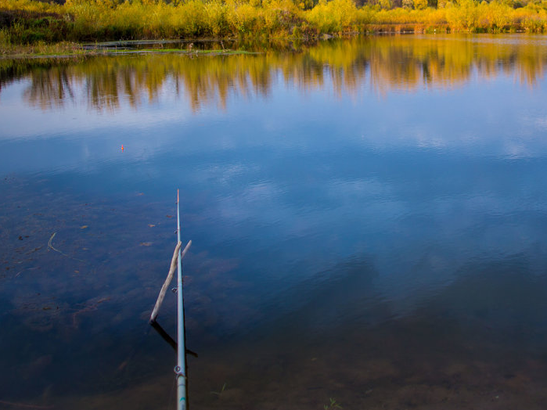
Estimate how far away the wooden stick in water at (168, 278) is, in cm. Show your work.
Endpoints: (181, 242), (152, 323)
Actual size ≈ 39.4 cm
Size in pixels = √((181 - 152)² + (323 - 242)²) = 86 px
Focal length ≈ 560 px
Distance from the camera = focal length × actual size / size in pixels = 560 × 39.4 / 86 = 256.6 cm
